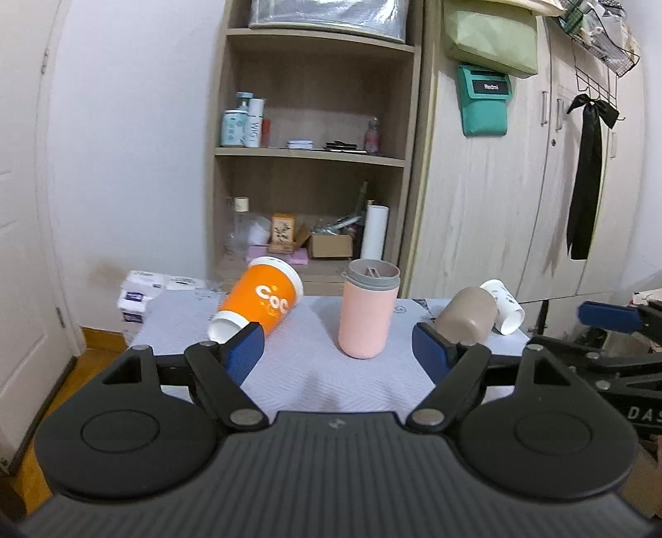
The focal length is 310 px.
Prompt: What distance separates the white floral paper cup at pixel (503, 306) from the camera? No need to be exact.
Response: 440 millimetres

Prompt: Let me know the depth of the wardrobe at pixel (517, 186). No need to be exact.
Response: 722 millimetres

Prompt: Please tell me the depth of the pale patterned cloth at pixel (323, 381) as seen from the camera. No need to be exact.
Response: 329 millimetres

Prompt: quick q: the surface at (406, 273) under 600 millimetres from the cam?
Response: No

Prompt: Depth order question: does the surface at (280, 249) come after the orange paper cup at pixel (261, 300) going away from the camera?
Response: Yes

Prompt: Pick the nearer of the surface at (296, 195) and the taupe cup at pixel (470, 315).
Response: The taupe cup at pixel (470, 315)

